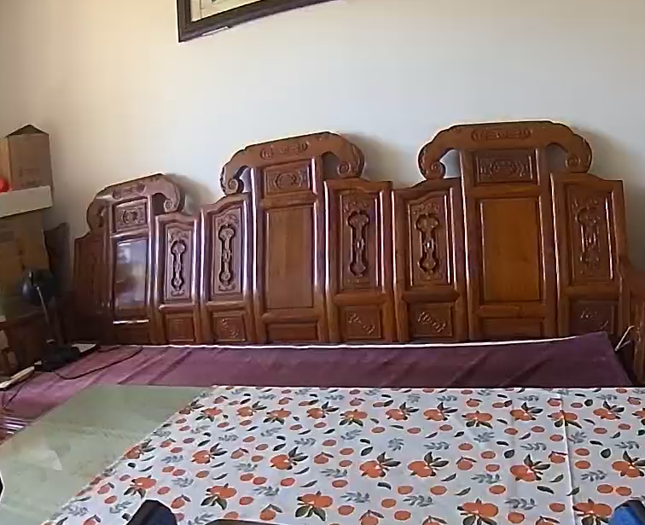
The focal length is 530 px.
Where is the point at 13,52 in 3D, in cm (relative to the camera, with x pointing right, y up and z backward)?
(-163.6, 117.2, -226.9)

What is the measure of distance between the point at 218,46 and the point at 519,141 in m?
1.127

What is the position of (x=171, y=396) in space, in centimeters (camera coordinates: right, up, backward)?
(-32.4, -27.0, -105.2)

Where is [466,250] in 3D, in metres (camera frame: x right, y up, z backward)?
(0.423, 0.042, -1.525)

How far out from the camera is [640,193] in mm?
1380

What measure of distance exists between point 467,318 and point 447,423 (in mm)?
774

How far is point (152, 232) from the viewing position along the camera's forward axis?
198.9 cm

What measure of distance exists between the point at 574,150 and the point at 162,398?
1286 mm

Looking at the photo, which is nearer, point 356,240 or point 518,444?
point 518,444

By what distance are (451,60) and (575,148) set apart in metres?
0.472

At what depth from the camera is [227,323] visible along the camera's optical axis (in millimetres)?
1823

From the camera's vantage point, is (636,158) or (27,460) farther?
(636,158)

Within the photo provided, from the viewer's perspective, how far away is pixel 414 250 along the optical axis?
1587 mm

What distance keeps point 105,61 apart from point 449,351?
184.5cm

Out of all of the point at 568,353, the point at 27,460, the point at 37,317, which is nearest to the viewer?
the point at 27,460

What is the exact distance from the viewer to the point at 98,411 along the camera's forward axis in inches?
39.99

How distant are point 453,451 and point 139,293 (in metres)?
1.611

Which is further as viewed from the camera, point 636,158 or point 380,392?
point 636,158

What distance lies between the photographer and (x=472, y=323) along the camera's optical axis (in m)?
1.499

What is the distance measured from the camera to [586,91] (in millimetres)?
1405

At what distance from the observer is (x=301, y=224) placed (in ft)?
5.696

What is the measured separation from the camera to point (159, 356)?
5.706 ft

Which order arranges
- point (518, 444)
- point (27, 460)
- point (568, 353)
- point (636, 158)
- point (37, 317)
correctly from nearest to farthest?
point (518, 444)
point (27, 460)
point (568, 353)
point (636, 158)
point (37, 317)
